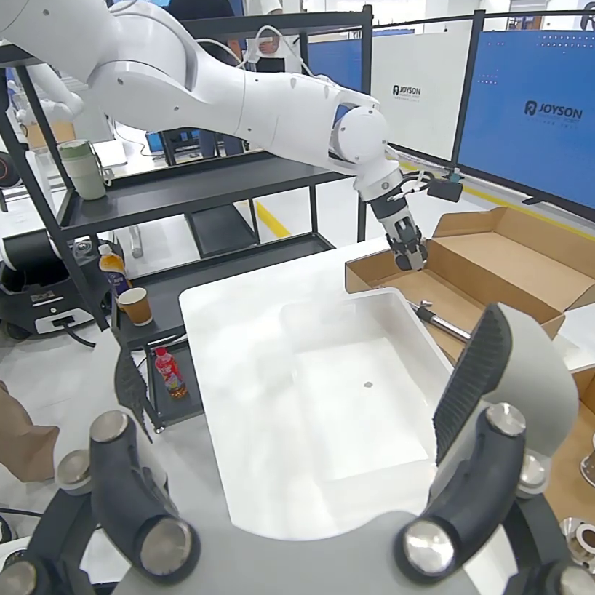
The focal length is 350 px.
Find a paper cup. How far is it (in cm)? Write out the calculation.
Pixel: (134, 301)
Endpoints: (130, 288), (138, 325)
Span in pixels = √((138 - 130)² + (325 - 288)²) = 38 px
Actual span ≈ 11.7 cm
Depth = focal length · actual span / span in pixels = 350 · 11.7 / 38 = 107.8 cm
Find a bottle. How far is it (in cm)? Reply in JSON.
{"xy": [166, 365], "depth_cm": 117.1}
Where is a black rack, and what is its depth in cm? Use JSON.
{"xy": [202, 192], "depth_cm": 95.5}
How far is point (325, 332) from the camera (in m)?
0.59
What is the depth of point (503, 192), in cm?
264.9
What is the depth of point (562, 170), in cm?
212.9
